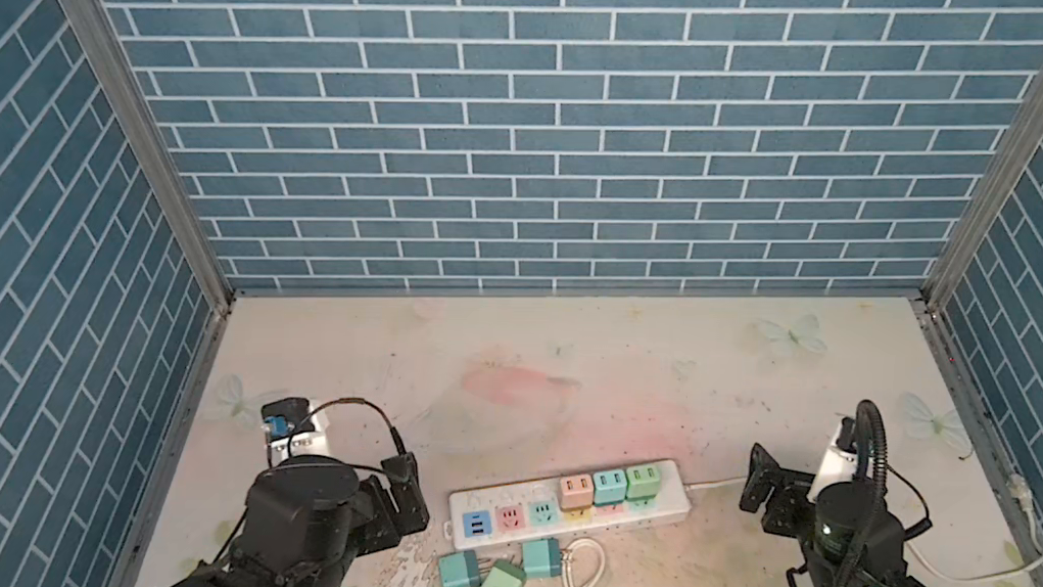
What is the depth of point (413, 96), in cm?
100.2
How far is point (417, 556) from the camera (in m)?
0.94
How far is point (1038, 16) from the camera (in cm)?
92.6
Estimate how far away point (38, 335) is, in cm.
83.1
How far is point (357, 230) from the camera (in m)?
1.18
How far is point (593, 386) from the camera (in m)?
1.13
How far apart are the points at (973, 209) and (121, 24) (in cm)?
119.1
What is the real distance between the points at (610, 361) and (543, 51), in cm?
45.2
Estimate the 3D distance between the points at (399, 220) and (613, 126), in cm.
36.1
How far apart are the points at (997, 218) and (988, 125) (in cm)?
15.5
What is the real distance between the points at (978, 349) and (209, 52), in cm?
118.2
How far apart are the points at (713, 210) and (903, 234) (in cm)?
31.6
